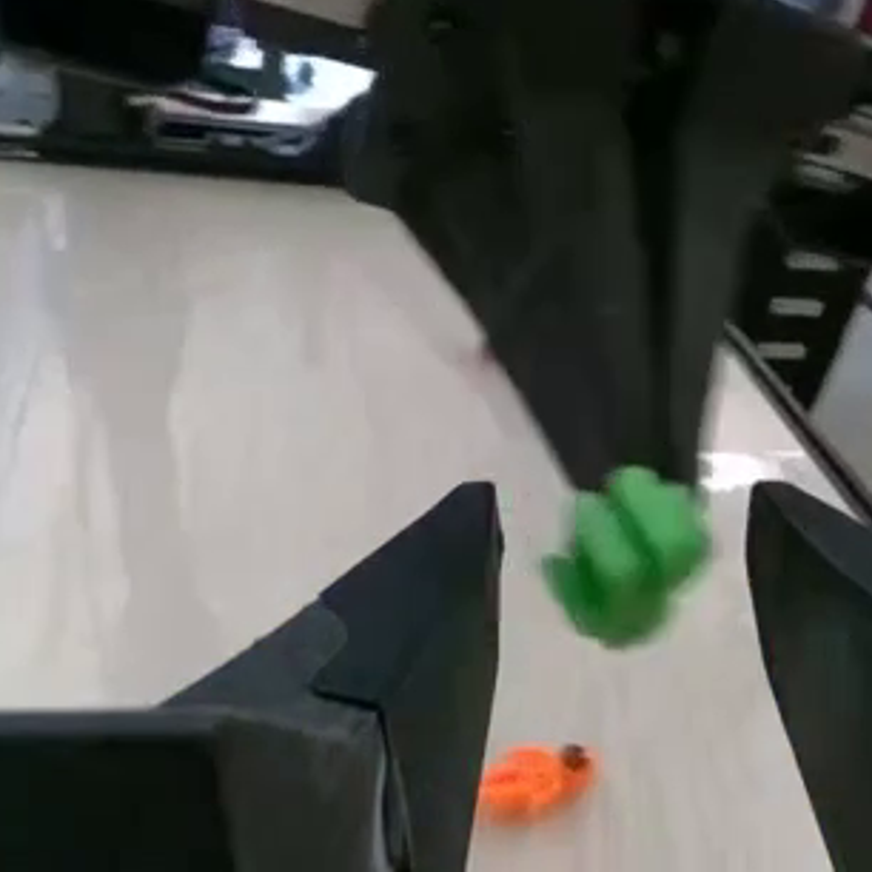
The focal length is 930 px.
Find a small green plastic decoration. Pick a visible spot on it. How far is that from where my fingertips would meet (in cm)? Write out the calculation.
Where the fingertips would meet: at (623, 528), depth ≈ 11.0 cm
Small green plastic decoration: at (634, 557), depth ≈ 9.4 cm
Ahead = object depth − fingertip depth = 9.4 − 11.0 = -1.6 cm
Right of the fingertips ≈ 0.0 cm
Down from the fingertips ≈ 0.0 cm
Straight-line distance = √(ahead² + right² + down²) = √((-1.6)² + 0.0² + 0.0²) = 1.6 cm
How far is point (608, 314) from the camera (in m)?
0.108
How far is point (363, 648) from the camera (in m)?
0.067
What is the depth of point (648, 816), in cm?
28.0
